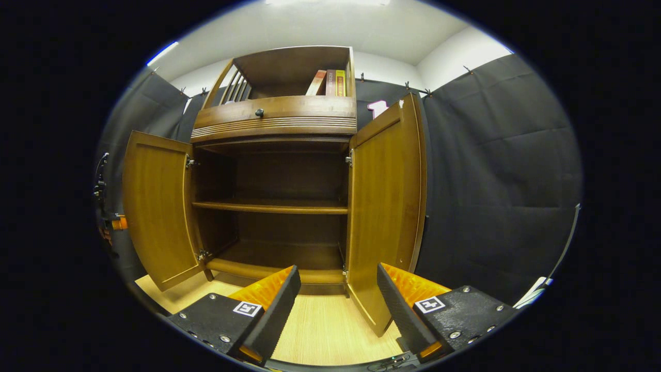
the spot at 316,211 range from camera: 18 inches
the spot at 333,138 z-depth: 18 inches
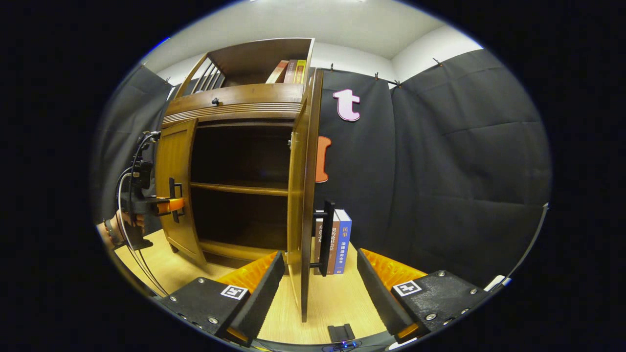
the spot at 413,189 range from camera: 33 inches
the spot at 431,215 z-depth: 27 inches
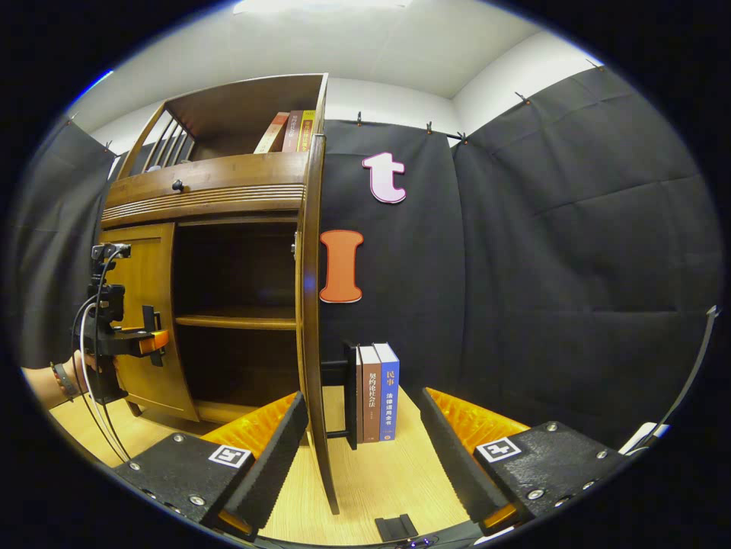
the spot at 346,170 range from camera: 38 inches
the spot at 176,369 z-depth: 15 inches
